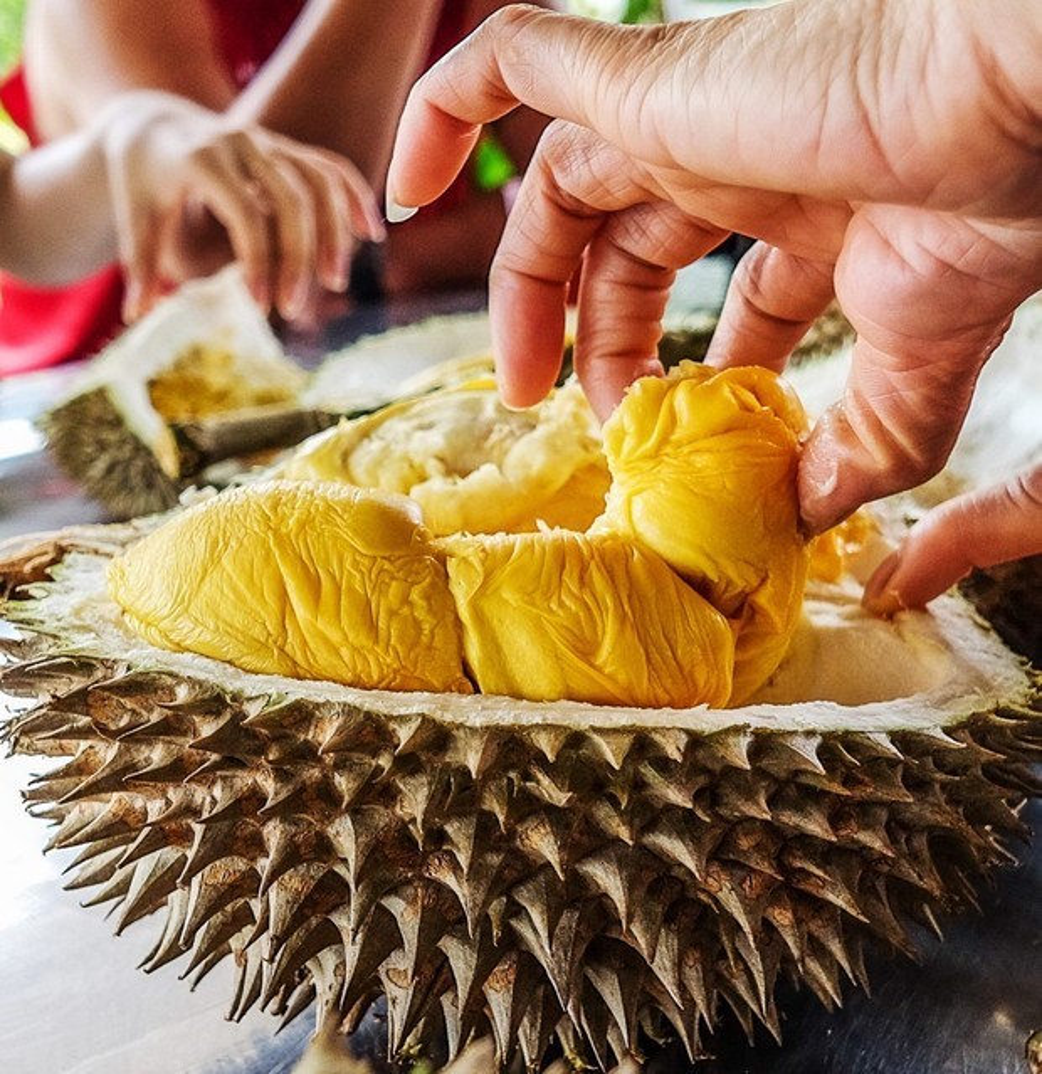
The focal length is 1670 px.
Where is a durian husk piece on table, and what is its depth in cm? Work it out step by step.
Position in the image: (178, 399)
Opposite edges: (68, 473), (273, 335)
Apparent size = sqrt((273 - 68)^2 + (473 - 335)^2) = 247 px
Physical size: about 10.5 cm
Depth = focal length * physical size / apparent size = 1670 * 10.5 / 247 = 71.0 cm
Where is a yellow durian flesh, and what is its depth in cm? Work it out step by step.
Position in the image: (298, 589)
Opposite edges: (113, 562), (452, 612)
Apparent size = sqrt((452 - 113)^2 + (612 - 562)^2) = 343 px
Physical size: about 7.8 cm
Depth = focal length * physical size / apparent size = 1670 * 7.8 / 343 = 38.0 cm
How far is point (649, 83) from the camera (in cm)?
31.7
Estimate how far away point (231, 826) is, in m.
0.357
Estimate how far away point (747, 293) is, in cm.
44.5
